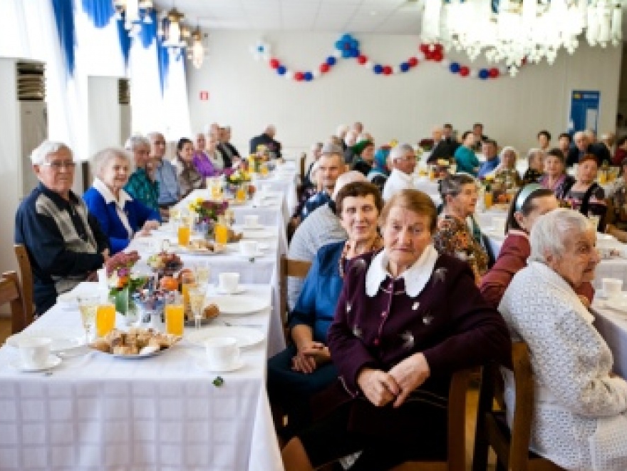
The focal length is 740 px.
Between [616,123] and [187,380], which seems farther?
[616,123]

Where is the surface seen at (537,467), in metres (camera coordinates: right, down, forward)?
(0.71, 0.74, 2.32)

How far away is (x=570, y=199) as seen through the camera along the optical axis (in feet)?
18.7

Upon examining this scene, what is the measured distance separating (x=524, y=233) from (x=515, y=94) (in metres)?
12.1

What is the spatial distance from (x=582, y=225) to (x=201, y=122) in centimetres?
1271

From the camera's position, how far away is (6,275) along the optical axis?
285cm

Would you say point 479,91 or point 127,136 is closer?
point 127,136

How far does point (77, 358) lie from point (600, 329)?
1.97 m

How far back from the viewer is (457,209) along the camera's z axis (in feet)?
12.5

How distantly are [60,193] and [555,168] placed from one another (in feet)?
13.6

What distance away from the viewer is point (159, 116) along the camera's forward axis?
11850 mm

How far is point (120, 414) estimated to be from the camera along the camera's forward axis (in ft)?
6.93

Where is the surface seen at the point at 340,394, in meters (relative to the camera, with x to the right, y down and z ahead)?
(0.09, 0.53, 2.46)

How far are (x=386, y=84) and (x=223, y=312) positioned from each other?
12385 mm

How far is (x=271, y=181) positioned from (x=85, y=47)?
2.65m

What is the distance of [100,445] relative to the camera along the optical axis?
212 centimetres

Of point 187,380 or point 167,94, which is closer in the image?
point 187,380

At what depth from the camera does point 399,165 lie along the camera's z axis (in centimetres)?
662

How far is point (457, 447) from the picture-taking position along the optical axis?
2.27 metres

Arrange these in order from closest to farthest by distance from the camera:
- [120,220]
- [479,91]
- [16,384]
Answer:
[16,384] < [120,220] < [479,91]

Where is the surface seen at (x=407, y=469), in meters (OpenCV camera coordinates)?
(0.30, 0.75, 2.36)

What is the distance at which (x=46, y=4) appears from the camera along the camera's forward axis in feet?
22.8

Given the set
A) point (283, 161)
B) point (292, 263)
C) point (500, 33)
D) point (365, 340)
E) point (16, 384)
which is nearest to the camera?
point (16, 384)
